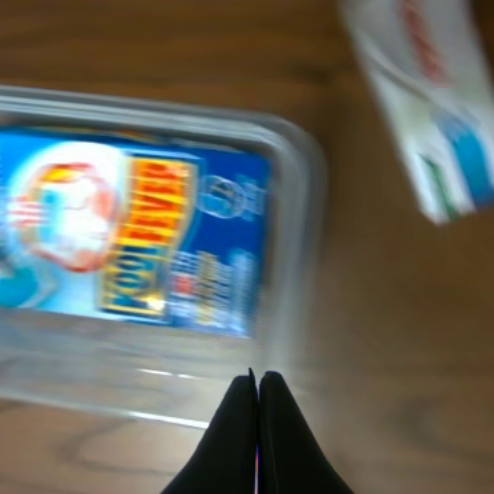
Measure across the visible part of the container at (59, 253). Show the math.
Actual size ≈ 21.3 cm
Edges: (43, 403), (77, 93)
Size in pixels = √((77 − 43)² + (403 − 93)²) = 312 px
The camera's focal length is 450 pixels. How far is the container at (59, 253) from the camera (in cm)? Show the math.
Distance from the camera = focal length × actual size / size in pixels = 450 × 21.3 / 312 = 30.7 cm
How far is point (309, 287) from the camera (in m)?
0.28
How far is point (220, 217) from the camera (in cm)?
25.0
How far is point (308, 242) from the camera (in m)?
0.27
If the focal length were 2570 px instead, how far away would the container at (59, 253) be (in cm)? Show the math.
Distance from the camera = focal length × actual size / size in pixels = 2570 × 21.3 / 312 = 175.5 cm
